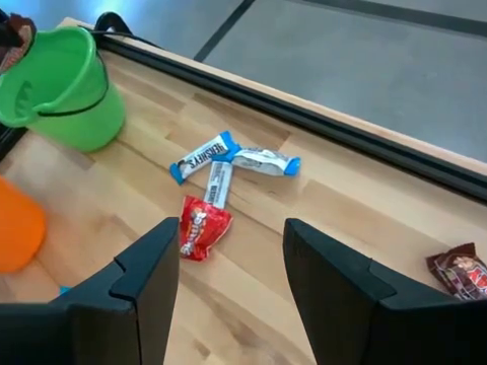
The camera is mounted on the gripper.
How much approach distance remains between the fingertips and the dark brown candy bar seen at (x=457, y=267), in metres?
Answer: 0.14 metres
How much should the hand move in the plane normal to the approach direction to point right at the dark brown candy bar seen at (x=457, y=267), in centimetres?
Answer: right: 20 centimetres / down: 11 centimetres
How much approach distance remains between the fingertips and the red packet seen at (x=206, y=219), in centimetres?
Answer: 26 centimetres
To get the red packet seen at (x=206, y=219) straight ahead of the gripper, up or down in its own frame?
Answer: down
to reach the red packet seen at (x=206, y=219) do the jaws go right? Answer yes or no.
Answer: no
